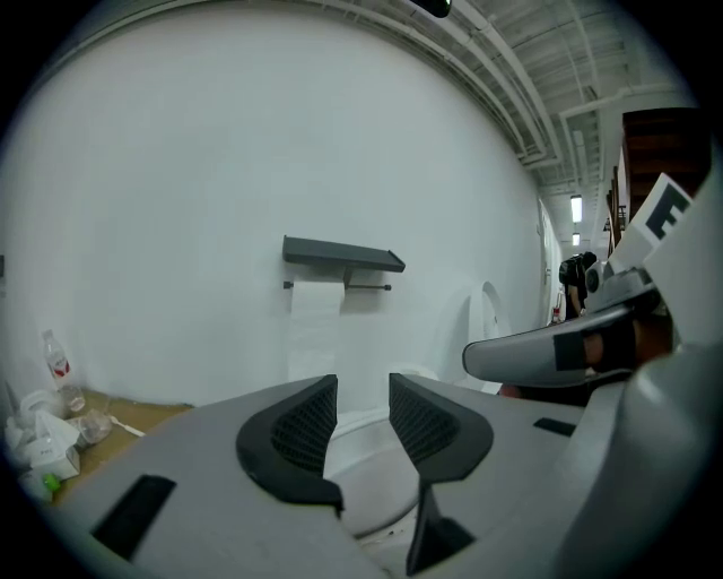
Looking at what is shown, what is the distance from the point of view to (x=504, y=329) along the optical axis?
0.732m

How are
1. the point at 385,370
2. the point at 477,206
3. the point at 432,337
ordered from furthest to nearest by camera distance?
1. the point at 477,206
2. the point at 432,337
3. the point at 385,370

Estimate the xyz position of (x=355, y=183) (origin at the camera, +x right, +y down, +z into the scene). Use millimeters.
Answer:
(-21, -304, 439)

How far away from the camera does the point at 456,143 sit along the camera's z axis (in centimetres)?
64.9

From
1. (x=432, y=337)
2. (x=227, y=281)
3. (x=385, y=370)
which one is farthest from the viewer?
(x=432, y=337)

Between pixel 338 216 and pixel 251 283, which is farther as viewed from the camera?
pixel 338 216

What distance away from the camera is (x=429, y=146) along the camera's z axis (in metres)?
0.561

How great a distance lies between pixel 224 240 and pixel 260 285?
13.5cm

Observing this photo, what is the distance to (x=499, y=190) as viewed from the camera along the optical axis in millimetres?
881

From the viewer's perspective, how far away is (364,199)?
0.455 meters

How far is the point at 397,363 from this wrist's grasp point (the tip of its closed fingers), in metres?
0.511

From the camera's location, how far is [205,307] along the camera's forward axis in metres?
0.307

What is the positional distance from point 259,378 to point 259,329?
0.132m

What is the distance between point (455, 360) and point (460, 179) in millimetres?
860

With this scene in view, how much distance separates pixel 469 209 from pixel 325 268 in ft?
2.416

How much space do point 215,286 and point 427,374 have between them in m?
0.476

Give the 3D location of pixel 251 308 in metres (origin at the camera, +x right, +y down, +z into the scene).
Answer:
(-0.258, 0.041, 0.355)

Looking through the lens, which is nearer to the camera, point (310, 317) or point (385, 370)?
point (310, 317)

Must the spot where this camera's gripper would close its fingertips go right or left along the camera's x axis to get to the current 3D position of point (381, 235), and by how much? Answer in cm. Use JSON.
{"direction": "right", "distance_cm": 4.7}

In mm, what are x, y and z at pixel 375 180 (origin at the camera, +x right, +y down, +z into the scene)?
(40, -336, 465)

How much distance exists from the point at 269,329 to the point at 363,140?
613 mm

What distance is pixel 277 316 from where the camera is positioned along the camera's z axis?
0.382 m

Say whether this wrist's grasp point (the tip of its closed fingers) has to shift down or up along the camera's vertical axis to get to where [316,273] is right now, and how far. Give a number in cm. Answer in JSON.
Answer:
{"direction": "up", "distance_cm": 9.7}

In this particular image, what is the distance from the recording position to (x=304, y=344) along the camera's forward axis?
0.349 m

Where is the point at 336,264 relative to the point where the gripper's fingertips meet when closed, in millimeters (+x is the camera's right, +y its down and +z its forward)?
(-62, -108, 233)

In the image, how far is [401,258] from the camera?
52.9 centimetres

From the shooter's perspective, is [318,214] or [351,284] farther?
[351,284]
